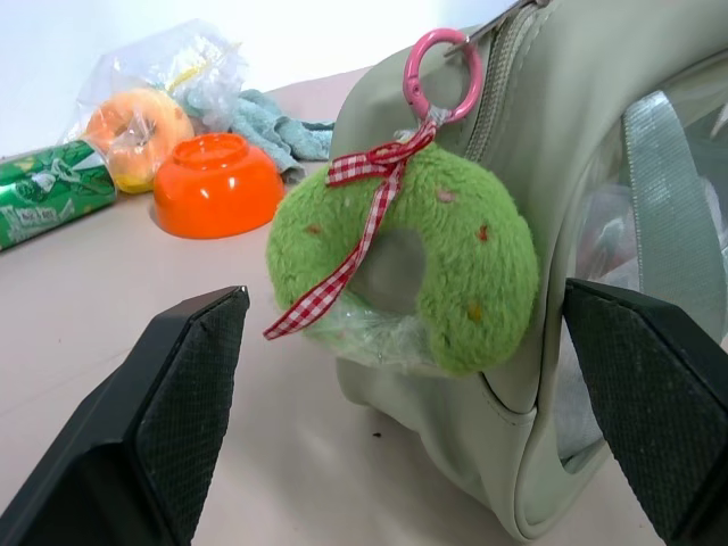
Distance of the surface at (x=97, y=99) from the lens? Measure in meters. About 0.38 metres
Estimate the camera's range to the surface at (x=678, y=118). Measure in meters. About 0.11 metres
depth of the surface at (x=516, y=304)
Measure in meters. About 0.09 metres
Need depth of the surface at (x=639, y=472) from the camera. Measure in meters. About 0.07 metres
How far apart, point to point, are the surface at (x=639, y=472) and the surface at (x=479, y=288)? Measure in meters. About 0.04 metres
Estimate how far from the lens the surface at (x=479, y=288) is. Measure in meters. About 0.09 metres
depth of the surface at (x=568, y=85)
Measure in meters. About 0.10 metres
